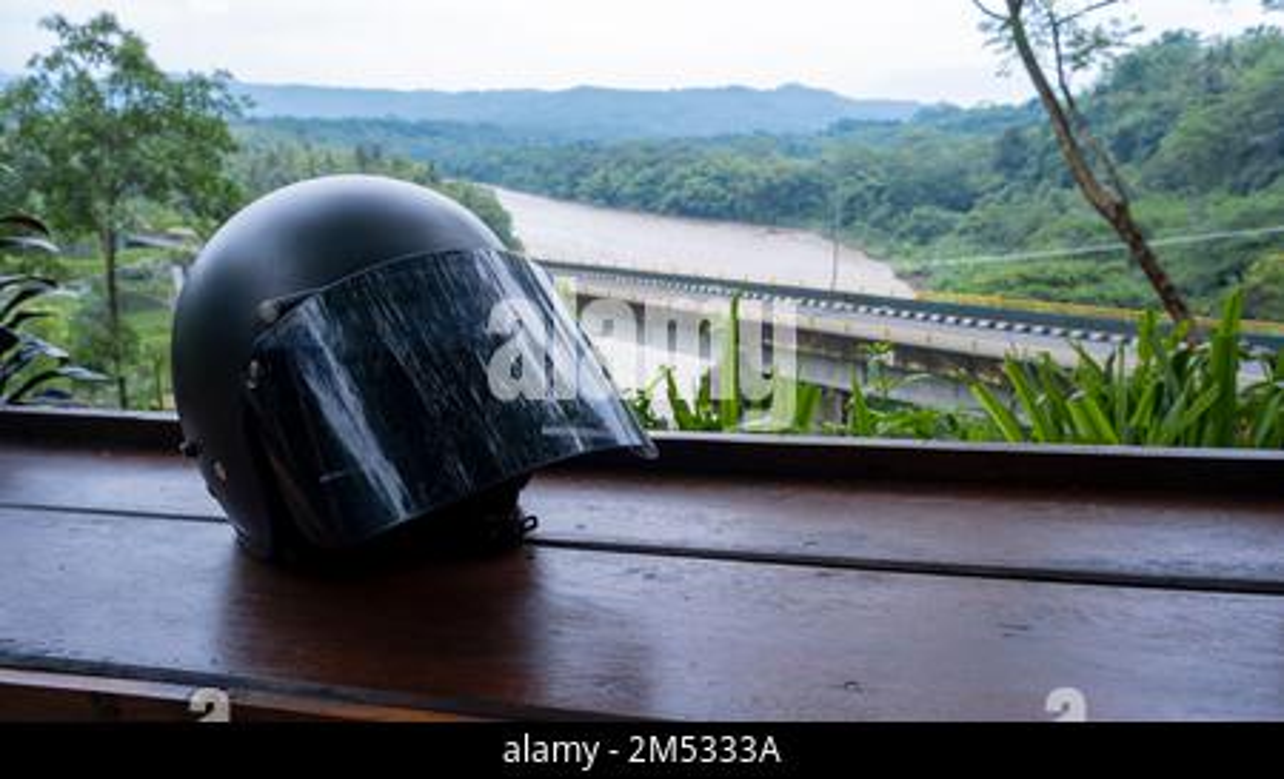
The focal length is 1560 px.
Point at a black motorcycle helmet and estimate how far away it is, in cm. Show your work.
Location: (375, 366)
Edges: (175, 349), (626, 406)
Size in the image = √((626 − 175)² + (406 − 349)²) = 455 px
Actual size ≈ 31.0 cm
Depth = focal length × actual size ÷ size in the image = 1560 × 31.0 ÷ 455 = 106.3 cm
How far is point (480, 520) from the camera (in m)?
1.104
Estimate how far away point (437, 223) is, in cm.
110.5
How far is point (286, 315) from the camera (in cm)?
106.2
